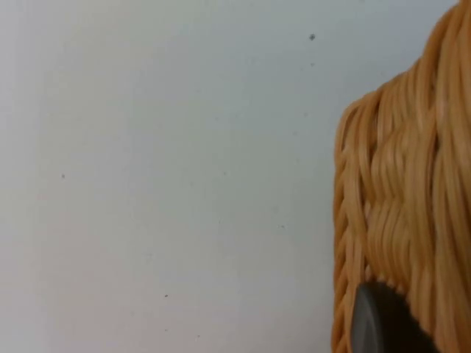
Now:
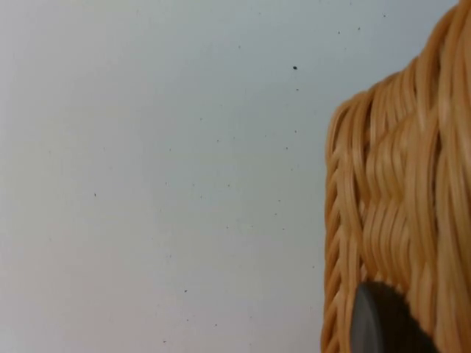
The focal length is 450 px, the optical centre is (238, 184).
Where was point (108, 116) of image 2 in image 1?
[81, 84]
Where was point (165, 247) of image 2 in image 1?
[143, 244]
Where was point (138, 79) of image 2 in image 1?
[119, 42]
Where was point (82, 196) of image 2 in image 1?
[45, 180]
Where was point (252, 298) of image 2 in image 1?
[239, 305]
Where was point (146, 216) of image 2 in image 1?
[122, 207]
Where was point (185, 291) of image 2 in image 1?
[164, 295]
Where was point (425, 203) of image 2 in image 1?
moved
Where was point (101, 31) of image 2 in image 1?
out of view
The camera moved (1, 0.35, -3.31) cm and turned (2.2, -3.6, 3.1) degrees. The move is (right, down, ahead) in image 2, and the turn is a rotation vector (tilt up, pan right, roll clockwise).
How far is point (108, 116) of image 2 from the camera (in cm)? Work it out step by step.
In image 1: (81, 84)
Lens distortion: small
With the camera's turn undone = (81, 84) rotated by (-2.2, 3.6, -3.1) degrees = (109, 111)
Disparity in y = 111 - 116 = -5 px, too small to triangulate
Depth ≈ 23.0 cm
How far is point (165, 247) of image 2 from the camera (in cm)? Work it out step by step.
In image 1: (143, 244)
Lens distortion: small
With the camera's turn undone = (143, 244) rotated by (-2.2, 3.6, -3.1) degrees = (176, 265)
Disparity in y = 265 - 247 = 18 px
Pixels from centre = 265 - 184 = 81 px
Depth = (focal length * move down - pixels from centre * move ahead) / disparity = (450 * 0.35 - 81 * (-3.31)) / 18 = (157.5 - (-268.11)) / 18 = 425.61 / 18 = 23.6 cm
